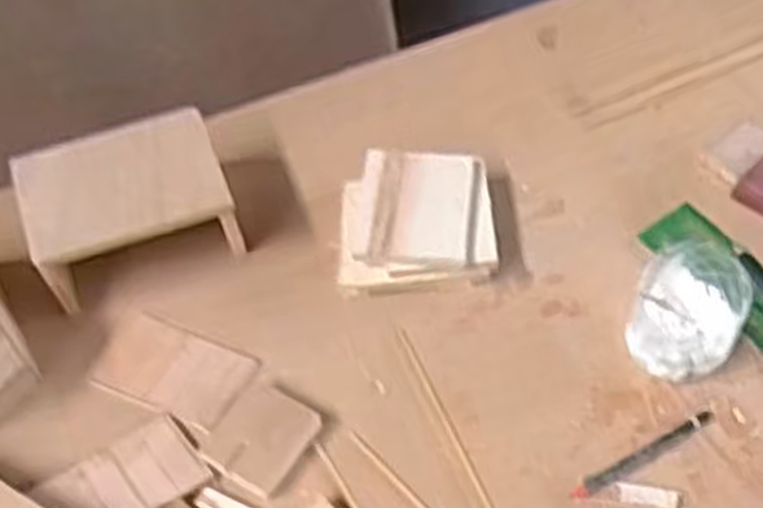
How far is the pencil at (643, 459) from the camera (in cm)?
61.6
